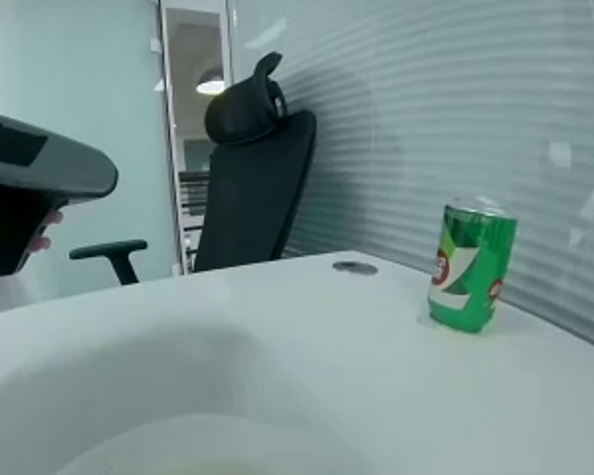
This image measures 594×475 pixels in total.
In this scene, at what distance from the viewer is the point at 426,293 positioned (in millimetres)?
371

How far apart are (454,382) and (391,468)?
10.0 centimetres

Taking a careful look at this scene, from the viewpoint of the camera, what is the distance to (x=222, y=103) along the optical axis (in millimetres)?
781

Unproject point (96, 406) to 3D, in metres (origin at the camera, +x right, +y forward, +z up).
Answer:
(-0.119, 0.131, -0.097)

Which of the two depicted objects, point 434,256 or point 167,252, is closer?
point 434,256

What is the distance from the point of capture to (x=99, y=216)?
1567 millimetres

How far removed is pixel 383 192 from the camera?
0.601 metres

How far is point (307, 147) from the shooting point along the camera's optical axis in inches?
21.90

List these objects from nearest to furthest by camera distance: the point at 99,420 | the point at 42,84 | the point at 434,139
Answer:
the point at 99,420, the point at 434,139, the point at 42,84

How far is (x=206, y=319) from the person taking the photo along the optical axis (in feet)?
0.857

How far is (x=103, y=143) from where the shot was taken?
5.108 feet

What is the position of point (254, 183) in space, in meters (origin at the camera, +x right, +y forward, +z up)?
(-0.092, 0.691, 0.123)

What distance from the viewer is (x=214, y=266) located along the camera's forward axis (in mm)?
786

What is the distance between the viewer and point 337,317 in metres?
0.285

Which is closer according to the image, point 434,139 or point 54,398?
point 54,398

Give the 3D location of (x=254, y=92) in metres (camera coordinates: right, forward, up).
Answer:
(-0.077, 0.644, 0.310)

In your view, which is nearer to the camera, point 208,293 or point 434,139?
point 208,293

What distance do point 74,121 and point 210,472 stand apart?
77.96 inches

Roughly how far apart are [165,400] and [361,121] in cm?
61.7

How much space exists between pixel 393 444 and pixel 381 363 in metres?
0.079

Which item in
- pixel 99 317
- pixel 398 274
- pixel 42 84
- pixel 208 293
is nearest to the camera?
pixel 99 317

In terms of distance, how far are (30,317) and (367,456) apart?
355 mm

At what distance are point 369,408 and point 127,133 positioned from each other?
1.936 metres
